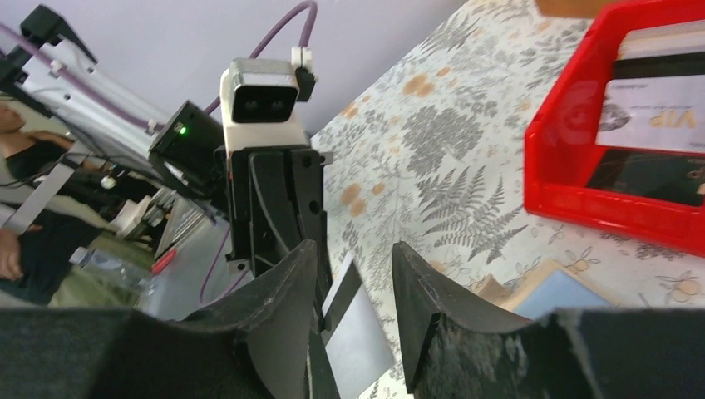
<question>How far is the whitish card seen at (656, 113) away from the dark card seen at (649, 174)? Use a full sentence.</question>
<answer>As the crow flies, the whitish card seen at (656, 113) to the dark card seen at (649, 174) is 0.050 metres.</answer>
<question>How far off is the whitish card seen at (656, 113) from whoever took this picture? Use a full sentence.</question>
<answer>The whitish card seen at (656, 113) appears at a camera distance of 0.279 metres.</answer>
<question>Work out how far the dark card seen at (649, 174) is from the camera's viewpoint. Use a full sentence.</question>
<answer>The camera is separated from the dark card seen at (649, 174) by 0.273 metres.</answer>
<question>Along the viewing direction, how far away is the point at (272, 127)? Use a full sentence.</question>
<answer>The point at (272, 127) has a depth from the camera of 0.260 metres.</answer>
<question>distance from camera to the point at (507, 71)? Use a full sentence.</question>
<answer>The estimated depth of the point at (507, 71) from the camera is 0.459 metres.</answer>
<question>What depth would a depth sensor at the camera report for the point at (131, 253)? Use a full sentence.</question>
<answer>The point at (131, 253) sits 1.136 metres from the camera.</answer>
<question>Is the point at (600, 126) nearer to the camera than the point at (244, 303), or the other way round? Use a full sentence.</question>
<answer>Of the two, the point at (244, 303) and the point at (600, 126), the one nearest the camera is the point at (244, 303).</answer>
